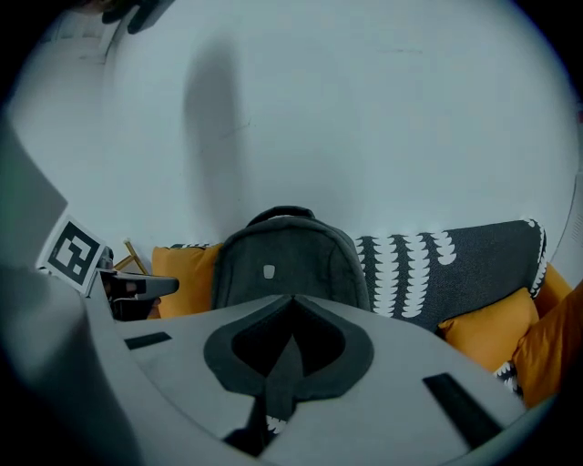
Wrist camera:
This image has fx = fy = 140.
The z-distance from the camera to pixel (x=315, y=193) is 28.6 centimeters.
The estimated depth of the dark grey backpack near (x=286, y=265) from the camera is 22.4 centimeters.
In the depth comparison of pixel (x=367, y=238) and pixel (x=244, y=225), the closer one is pixel (x=367, y=238).
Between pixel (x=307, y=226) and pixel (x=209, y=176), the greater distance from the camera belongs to pixel (x=209, y=176).
